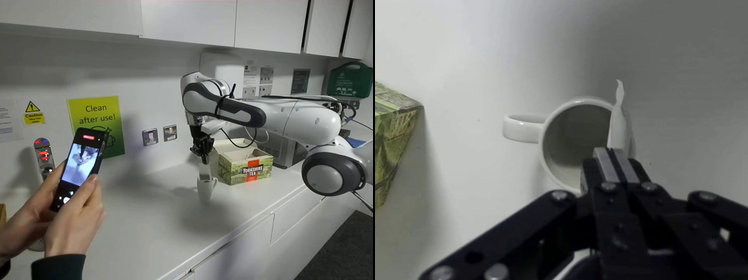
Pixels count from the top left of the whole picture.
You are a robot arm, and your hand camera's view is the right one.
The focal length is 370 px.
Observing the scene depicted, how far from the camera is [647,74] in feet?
1.13

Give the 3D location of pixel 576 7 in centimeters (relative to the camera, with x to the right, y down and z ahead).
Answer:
(1.4, -12.2, 33.3)

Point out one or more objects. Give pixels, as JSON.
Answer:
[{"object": "mug", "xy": [571, 132]}, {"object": "tea bag", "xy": [618, 130]}]

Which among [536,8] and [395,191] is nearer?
[536,8]

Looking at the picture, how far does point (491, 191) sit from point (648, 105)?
182 mm

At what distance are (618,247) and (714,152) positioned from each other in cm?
29.5

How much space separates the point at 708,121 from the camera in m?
0.35

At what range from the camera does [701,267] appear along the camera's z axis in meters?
0.09

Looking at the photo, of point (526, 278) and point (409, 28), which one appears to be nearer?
point (526, 278)

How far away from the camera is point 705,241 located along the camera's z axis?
0.10 m

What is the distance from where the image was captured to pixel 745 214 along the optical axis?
0.383 feet

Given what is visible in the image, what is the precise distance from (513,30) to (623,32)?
0.10 metres

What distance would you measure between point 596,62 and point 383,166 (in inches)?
9.08

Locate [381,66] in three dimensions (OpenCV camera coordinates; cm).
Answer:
(-18.2, -7.4, 36.1)

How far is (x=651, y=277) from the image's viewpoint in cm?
8.0

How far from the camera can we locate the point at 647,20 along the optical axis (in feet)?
1.09

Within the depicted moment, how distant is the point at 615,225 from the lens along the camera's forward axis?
0.10m

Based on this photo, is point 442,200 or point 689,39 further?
point 442,200
